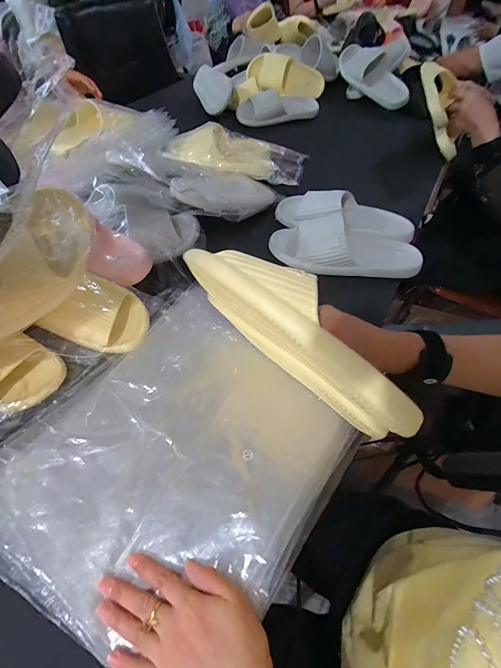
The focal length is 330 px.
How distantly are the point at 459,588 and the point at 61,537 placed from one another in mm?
397

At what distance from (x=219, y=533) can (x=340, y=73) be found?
1.518 meters

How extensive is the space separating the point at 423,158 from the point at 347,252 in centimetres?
60.8

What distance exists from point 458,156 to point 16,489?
49.96 inches

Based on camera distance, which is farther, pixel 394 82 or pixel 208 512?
pixel 394 82

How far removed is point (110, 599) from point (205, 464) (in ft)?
0.479

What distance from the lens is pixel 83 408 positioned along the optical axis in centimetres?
39.7

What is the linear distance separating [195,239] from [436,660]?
25.01 inches

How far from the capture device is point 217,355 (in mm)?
475

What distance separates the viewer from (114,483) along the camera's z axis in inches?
14.44

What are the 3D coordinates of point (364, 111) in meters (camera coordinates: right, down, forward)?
(0.394, -0.768, 1.132)

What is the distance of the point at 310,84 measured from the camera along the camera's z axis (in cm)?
108.4

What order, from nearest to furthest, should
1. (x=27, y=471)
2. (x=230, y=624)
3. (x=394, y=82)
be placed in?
(x=230, y=624)
(x=27, y=471)
(x=394, y=82)

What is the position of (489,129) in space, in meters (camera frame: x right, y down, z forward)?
(0.606, -0.518, 0.832)

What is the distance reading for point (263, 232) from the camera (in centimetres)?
68.6

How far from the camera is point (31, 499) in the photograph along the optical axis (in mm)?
342

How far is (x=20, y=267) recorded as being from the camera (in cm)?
35.9

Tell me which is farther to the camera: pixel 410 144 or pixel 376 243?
pixel 410 144

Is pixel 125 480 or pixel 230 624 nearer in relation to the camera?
pixel 230 624

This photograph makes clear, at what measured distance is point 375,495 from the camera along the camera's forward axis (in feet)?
1.853

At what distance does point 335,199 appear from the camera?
2.088 feet

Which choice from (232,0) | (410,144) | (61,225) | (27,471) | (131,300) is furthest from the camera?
(232,0)

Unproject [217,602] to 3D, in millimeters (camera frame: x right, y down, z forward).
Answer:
(-30, 239, 292)
